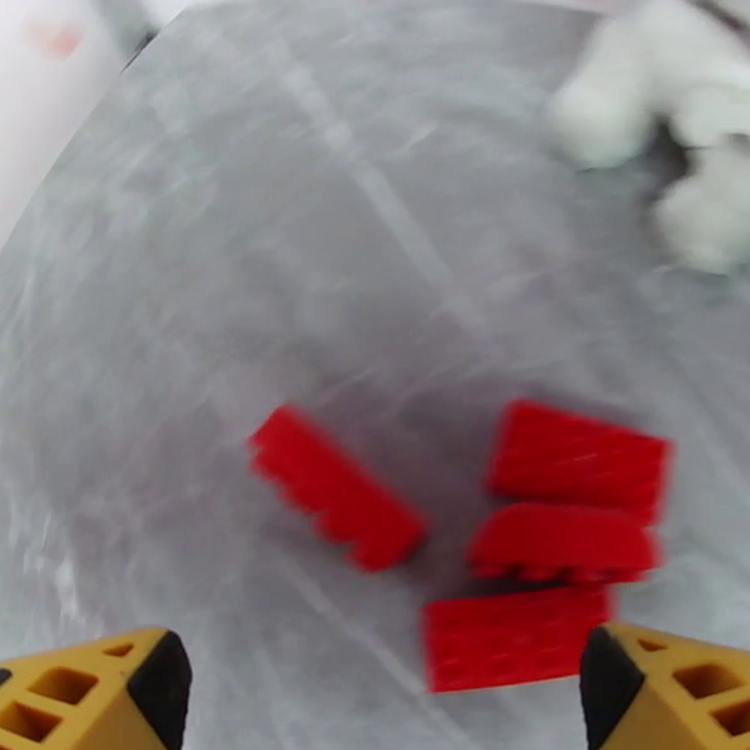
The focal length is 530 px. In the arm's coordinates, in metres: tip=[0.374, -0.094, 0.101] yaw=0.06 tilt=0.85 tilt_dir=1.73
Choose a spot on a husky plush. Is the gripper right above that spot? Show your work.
Husky plush: pixel (698, 67)
Spot straight below the gripper: (418, 628)
Error right in the picture ≈ 0.120 m
Error up in the picture ≈ 0.186 m
Picture right, in the arm's axes = (cos(yaw), sin(yaw)) = (cos(0.06), sin(0.06)) = (0.998, 0.060)
Picture up, in the arm's axes = (-sin(yaw), cos(yaw)) = (-0.060, 0.998)
Move = error right × picture right + error up × picture up = 0.120 × (0.998, 0.060) + 0.186 × (-0.060, 0.998) = (0.109, 0.193) m
Target = tip + move = (0.374, -0.094) + (0.109, 0.193) = (0.483, 0.099) m
Length of the move = √(0.109² + 0.193²) = 0.222 m
Lined up (within 0.02 m)? 0.222 ≥ 0.02, so no
